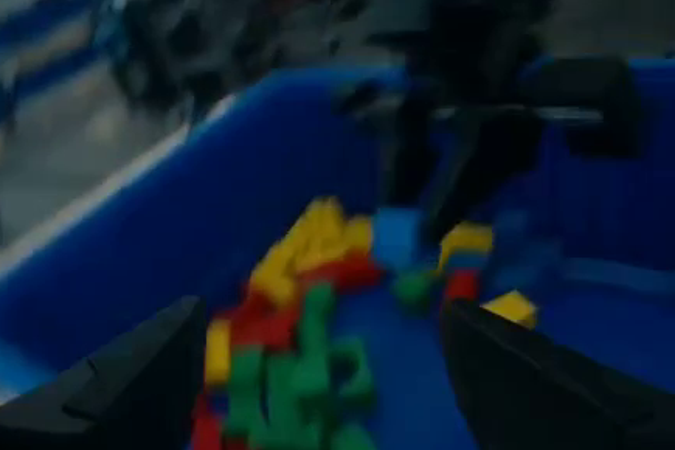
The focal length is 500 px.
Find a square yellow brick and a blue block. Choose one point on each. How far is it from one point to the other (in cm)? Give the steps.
Square yellow brick: pixel (514, 304), depth ≈ 44.9 cm
Blue block: pixel (396, 221), depth ≈ 29.6 cm
Difference in the image plane ≈ 15.8 cm
Depth difference = 44.9 − 29.6 = 15.3 cm
Straight-line distance = √(difference in the image plane² + depth difference²) = √(15.8² + 15.3²) = 22.0 cm
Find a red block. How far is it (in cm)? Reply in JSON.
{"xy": [461, 283], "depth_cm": 49.4}
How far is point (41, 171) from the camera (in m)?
3.66
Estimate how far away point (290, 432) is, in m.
0.41
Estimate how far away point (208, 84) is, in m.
3.68
